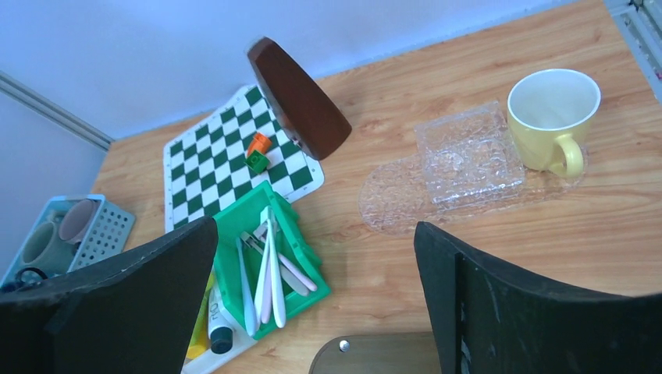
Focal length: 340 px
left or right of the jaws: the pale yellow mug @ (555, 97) right
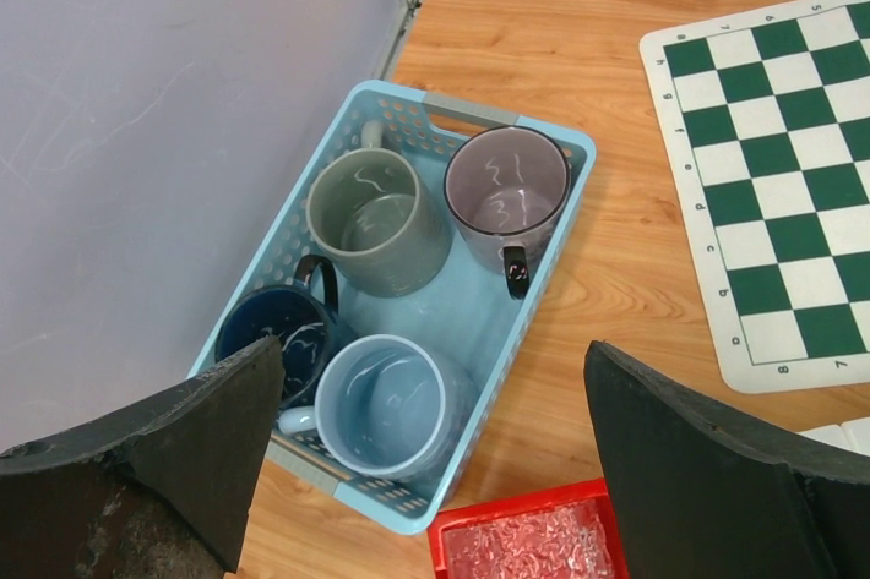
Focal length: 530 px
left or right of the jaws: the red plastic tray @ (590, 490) right
